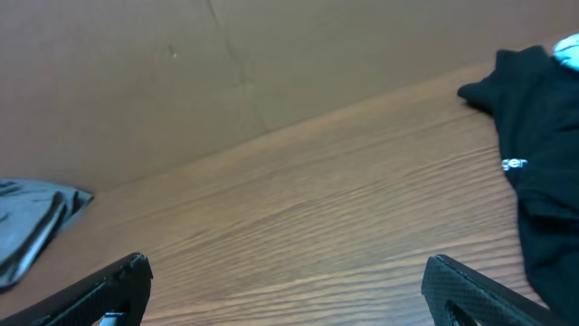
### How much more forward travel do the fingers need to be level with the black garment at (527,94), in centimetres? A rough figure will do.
30 centimetres

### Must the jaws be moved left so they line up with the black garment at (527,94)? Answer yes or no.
no

